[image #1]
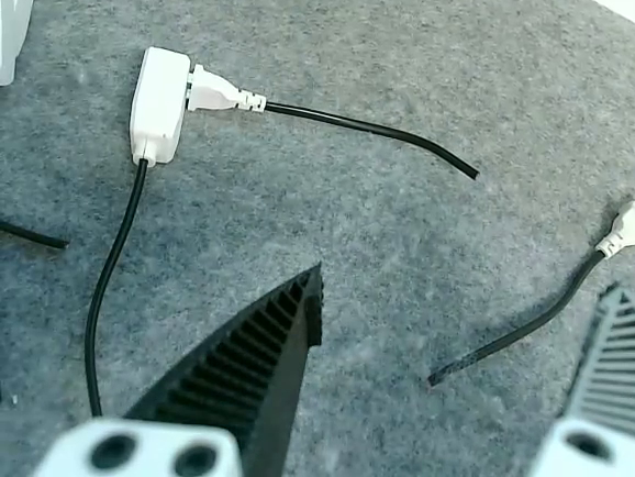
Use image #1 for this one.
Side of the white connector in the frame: left.
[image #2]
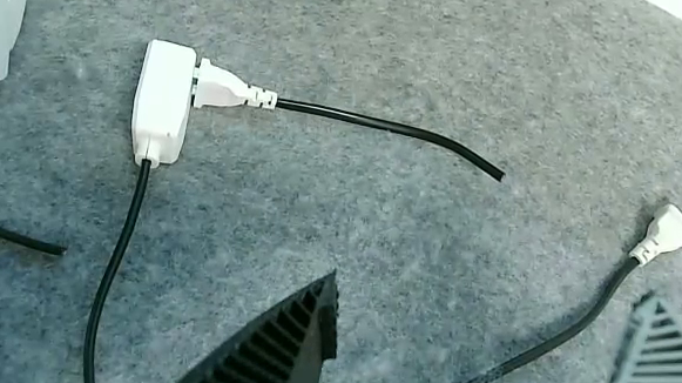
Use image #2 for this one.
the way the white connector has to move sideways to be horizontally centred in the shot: right.
